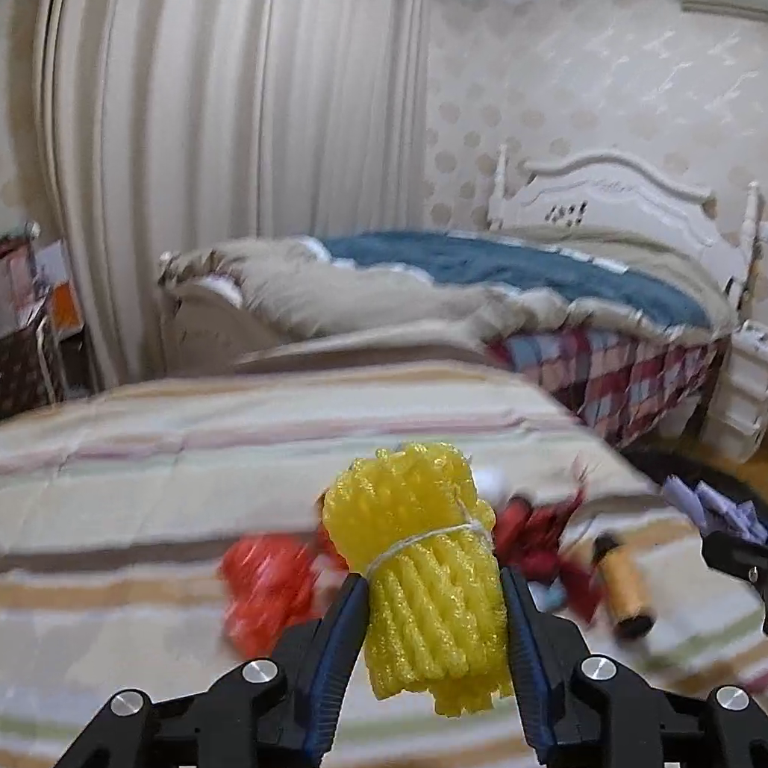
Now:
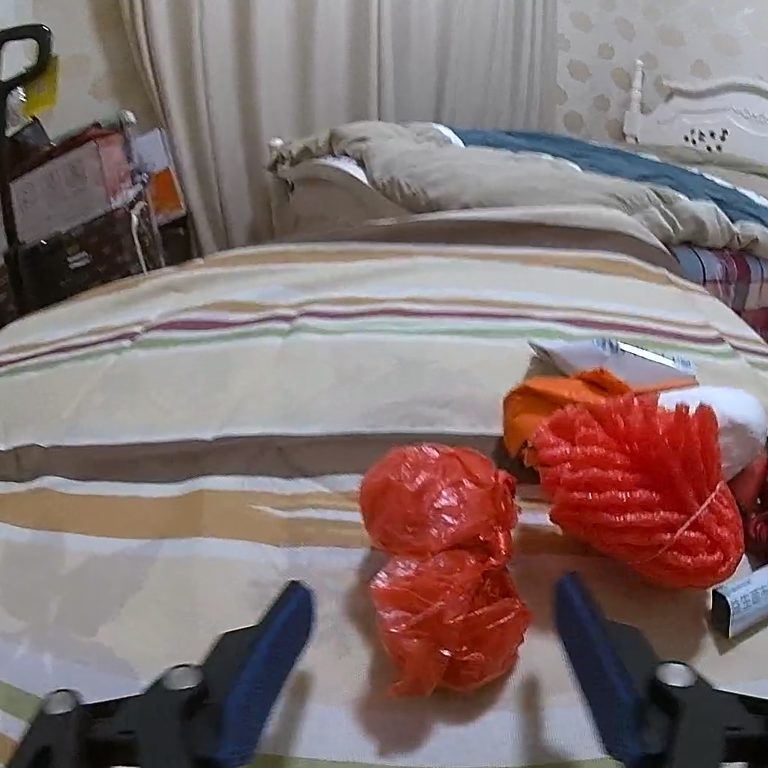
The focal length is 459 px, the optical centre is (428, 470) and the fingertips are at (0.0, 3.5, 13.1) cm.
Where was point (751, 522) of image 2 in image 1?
[510, 560]
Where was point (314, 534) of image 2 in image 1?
[202, 601]
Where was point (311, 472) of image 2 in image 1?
[197, 561]
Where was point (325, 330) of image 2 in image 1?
[202, 459]
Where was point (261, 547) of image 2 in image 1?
[170, 611]
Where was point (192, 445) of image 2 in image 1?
[116, 545]
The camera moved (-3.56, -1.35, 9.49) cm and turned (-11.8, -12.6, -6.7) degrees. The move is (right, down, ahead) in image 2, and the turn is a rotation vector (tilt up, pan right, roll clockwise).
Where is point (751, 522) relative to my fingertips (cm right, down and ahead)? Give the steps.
Match in image 1: (510, 560)
Lens distortion: too large to triangulate
Depth ≈ 15.9 cm
Right of the camera ≈ 13.8 cm
Down from the camera ≈ 2.2 cm
From the fingertips = (right, down, depth) − fingertips = (13.8, 2.2, 15.9) − (0.0, 3.5, 13.1) = (13.8, -1.3, 2.8) cm
If I closed now, would that point be between the fingertips? no
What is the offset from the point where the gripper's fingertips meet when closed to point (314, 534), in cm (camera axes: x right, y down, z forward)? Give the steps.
Match in image 1: (202, 601)
Lens distortion: too large to triangulate
Depth ≈ 16.5 cm
Right of the camera = (x − centre x) × depth / focal length = (314 − 428) × 16.5 / 459 = -4.1 cm
Down from the camera = (y − centre y) × depth / focal length = (534 − 470) × 16.5 / 459 = 2.3 cm
From the fingertips = (right, down, depth) − fingertips = (-4.1, 2.3, 16.5) − (0.0, 3.5, 13.1) = (-4.1, -1.2, 3.4) cm
If I closed now, would that point be between the fingertips? no
